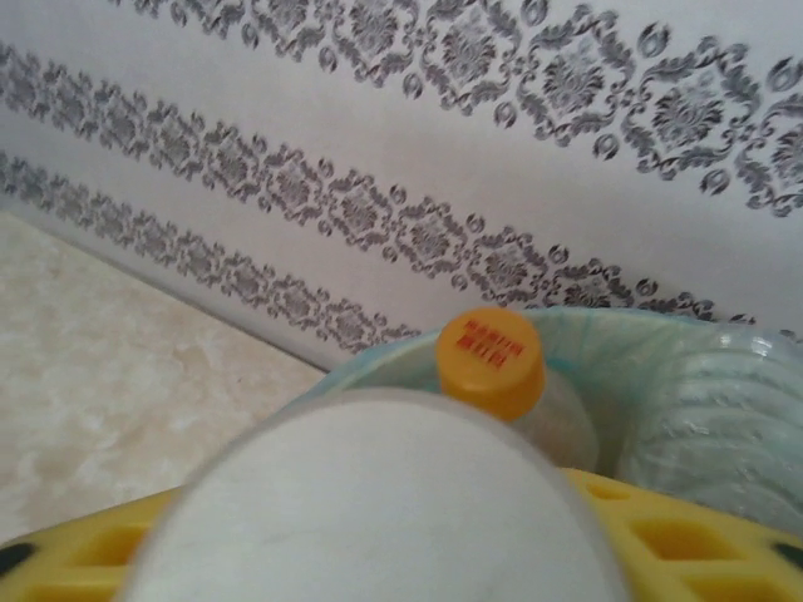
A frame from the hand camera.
- How far is the pale bottle at (377, 502) from where the picture was taken? (in cm)
- 5.5 cm
- How far laterally do the gripper fingers have to travel to be aligned with the pale bottle at (377, 502)? (in cm)
- 0.4 cm to the left
